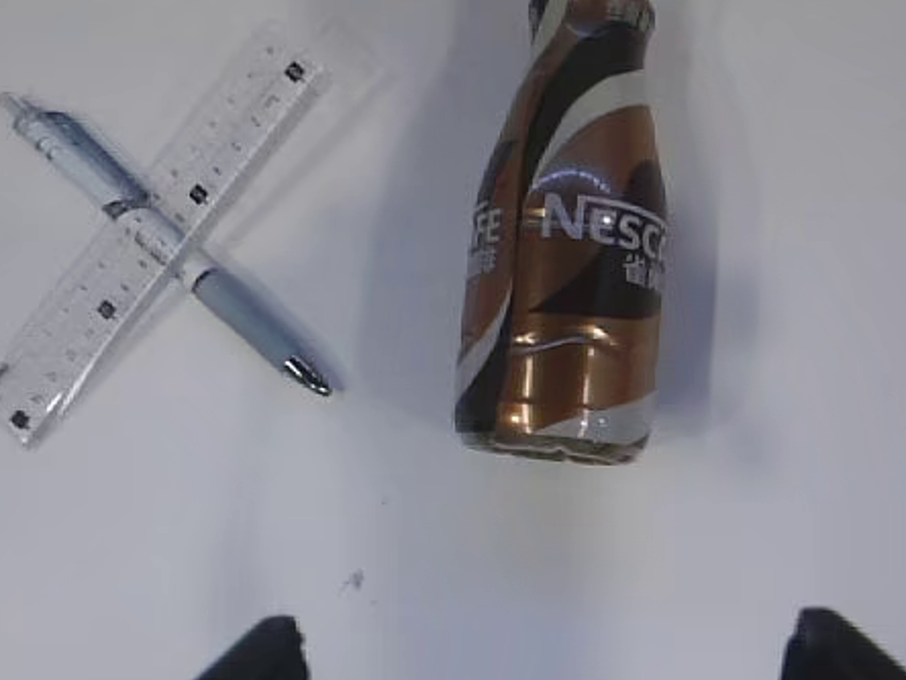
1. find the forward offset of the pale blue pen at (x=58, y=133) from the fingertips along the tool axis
It's 9.8 in.
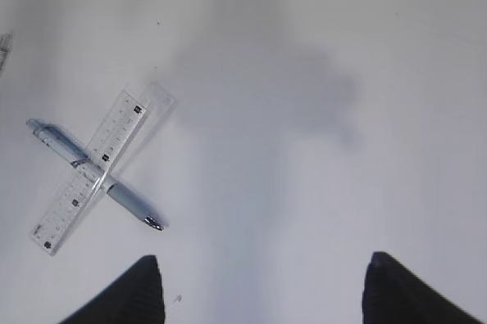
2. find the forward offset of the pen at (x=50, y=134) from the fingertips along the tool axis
It's 9.3 in.
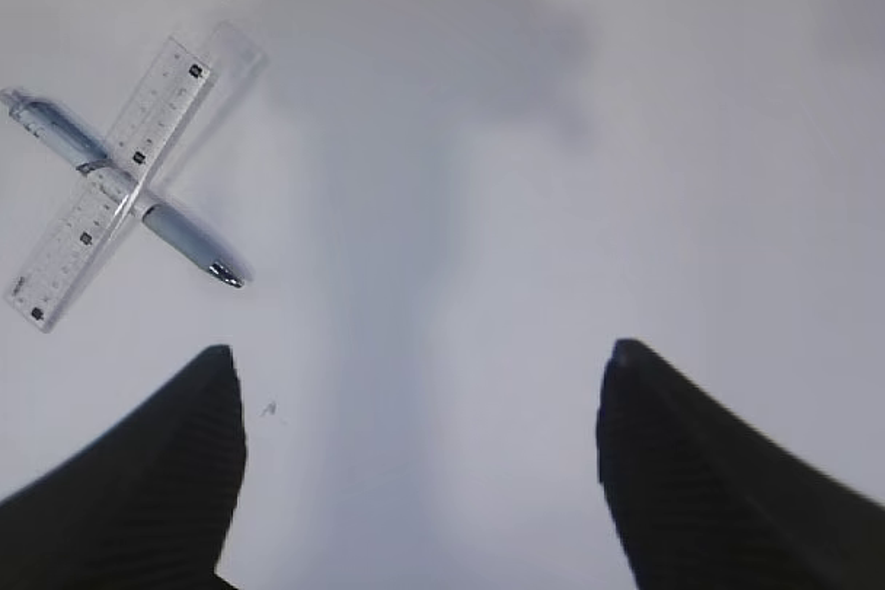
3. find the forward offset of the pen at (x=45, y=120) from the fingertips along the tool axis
It's 9.2 in.
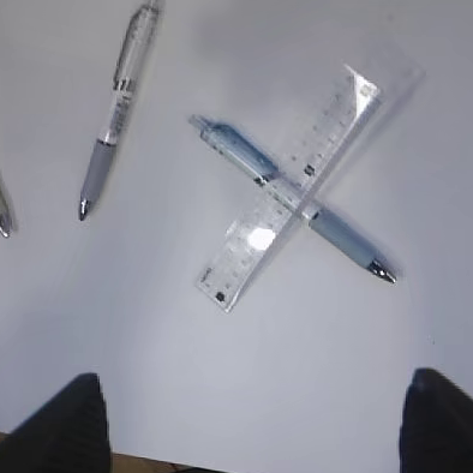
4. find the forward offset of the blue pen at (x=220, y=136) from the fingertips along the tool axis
It's 9.2 in.
